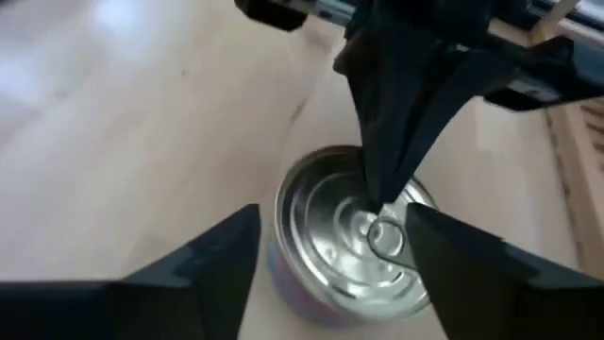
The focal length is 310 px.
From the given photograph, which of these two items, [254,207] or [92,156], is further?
[92,156]

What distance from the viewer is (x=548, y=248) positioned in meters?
0.216

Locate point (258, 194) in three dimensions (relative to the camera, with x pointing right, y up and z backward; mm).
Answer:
(-27, -14, -188)

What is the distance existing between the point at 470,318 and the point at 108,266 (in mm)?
155

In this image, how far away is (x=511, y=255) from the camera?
0.068 m

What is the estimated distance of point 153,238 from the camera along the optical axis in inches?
6.30

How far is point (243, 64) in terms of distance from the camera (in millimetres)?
248

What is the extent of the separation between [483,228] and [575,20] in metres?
0.391

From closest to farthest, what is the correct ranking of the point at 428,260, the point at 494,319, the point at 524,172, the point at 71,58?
the point at 494,319 < the point at 428,260 < the point at 71,58 < the point at 524,172

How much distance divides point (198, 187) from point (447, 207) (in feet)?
0.553

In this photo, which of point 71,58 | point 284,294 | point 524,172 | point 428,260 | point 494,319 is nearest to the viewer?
point 494,319

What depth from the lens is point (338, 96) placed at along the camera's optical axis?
25.2cm

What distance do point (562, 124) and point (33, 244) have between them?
0.404 metres

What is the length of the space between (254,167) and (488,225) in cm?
16.8

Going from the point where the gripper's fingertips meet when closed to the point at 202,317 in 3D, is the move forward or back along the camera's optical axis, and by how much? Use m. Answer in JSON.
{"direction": "back", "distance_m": 0.048}

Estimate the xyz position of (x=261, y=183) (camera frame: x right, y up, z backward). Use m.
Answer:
(-0.025, -0.008, -0.192)

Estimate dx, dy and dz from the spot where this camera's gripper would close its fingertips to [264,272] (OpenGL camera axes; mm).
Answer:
(-31, -36, -55)

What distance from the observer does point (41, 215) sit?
154mm

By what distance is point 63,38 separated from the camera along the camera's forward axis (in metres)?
0.220

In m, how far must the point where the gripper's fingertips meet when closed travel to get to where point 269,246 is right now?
0.073

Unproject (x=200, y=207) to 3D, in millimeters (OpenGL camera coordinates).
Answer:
(-58, -21, -175)

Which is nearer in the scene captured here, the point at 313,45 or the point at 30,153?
the point at 30,153

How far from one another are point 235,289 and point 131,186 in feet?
0.405

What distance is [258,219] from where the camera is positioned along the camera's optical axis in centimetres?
10.3

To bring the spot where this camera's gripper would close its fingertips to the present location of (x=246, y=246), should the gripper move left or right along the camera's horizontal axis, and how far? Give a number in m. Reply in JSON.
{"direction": "left", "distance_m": 0.027}

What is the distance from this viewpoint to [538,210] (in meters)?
0.234
